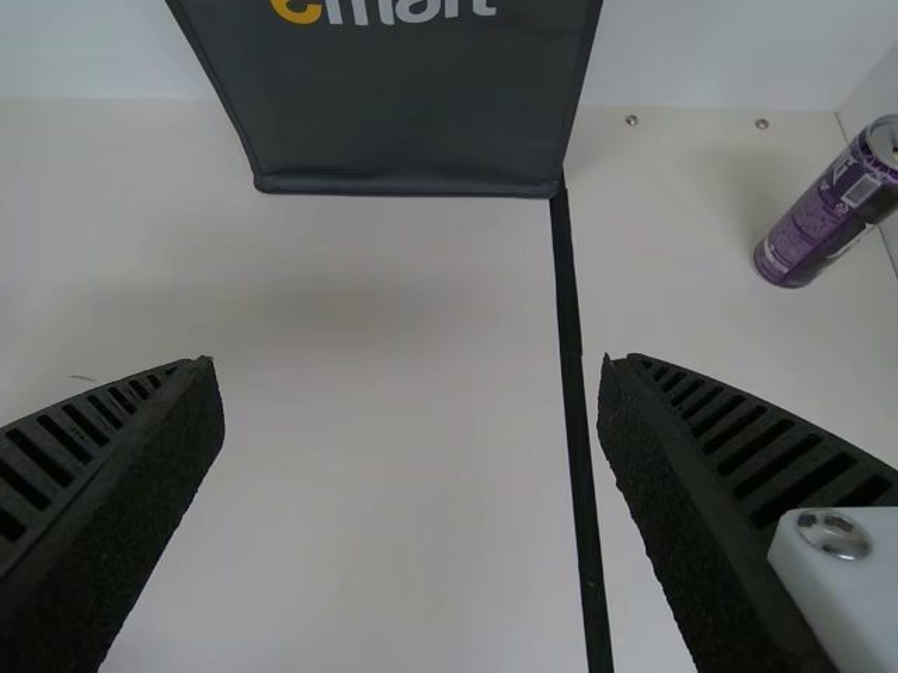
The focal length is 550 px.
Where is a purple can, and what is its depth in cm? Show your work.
Position in the image: (828, 208)
Endpoints: (815, 182), (867, 229)
Span in pixels = √((867 − 815)² + (229 − 182)²) = 70 px
Actual span ≈ 5.1 cm
Depth = focal length × actual span / span in pixels = 550 × 5.1 / 70 = 40.1 cm
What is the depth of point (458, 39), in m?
0.400
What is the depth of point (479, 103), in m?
0.452
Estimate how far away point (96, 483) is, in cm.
7.6
